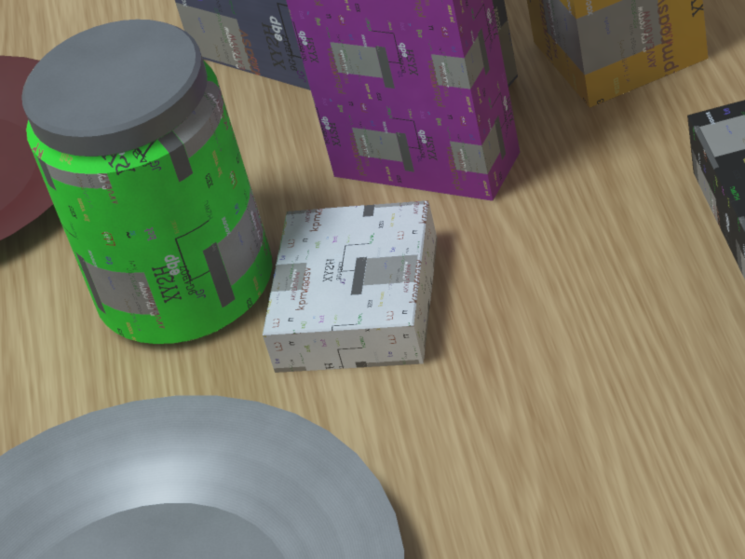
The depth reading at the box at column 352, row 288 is 89.4 cm.
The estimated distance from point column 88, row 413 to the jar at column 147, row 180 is 10.9 cm.
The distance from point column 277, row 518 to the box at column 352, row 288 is 12.1 cm.
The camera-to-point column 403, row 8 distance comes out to 89.2 cm.
